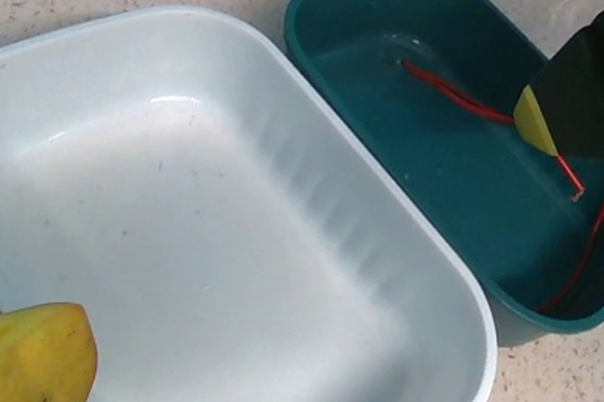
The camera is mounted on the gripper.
Q: Sorting detections by x descending, would the teal bin located at (497, 197) come before or after an object sitting exactly at the image centre?
A: before
Q: If the arm reached for the image centre instead of the white tray located at (139, 165), which way would it need to shift to reach the white tray located at (139, 165), left or right?
A: left
Q: For a person standing where the camera is and facing the same way, which hand, right or left, is farther from the teal bin located at (497, 197)?
A: left
